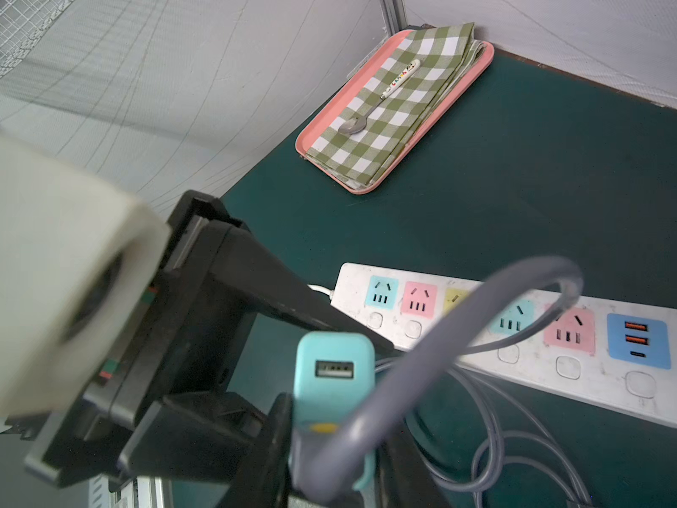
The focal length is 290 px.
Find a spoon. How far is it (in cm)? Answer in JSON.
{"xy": [353, 126], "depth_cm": 50.1}
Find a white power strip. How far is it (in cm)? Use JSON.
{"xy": [636, 375], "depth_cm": 21.7}
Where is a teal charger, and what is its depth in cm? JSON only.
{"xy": [333, 384], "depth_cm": 8.2}
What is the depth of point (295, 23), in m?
0.524
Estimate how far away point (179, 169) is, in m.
0.606
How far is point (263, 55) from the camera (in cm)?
53.5
